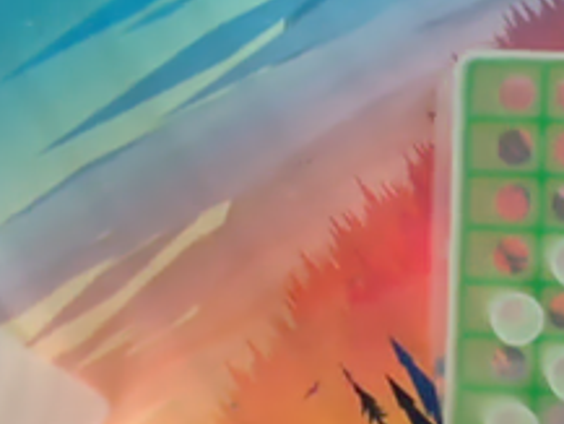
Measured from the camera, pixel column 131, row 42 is 0.501 m away.
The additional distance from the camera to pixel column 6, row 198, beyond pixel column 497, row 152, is 0.144 m.
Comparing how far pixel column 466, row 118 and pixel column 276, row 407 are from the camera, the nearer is pixel column 466, row 118.
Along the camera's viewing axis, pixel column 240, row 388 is 0.510 m out.
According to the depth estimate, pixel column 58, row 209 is 0.508 m from the camera.
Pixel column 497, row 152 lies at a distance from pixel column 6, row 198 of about 0.235 m.
